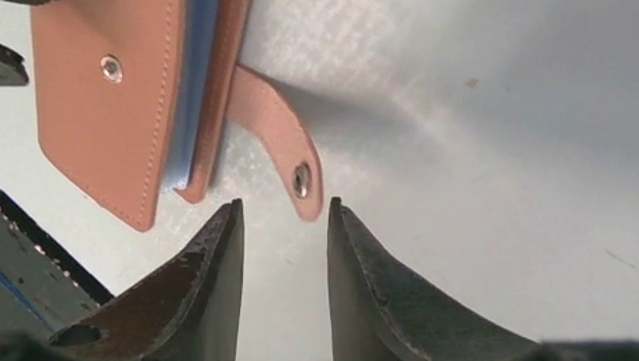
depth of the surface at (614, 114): 5.9 inches
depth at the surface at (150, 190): 7.8 inches
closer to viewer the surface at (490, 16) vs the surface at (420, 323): the surface at (420, 323)
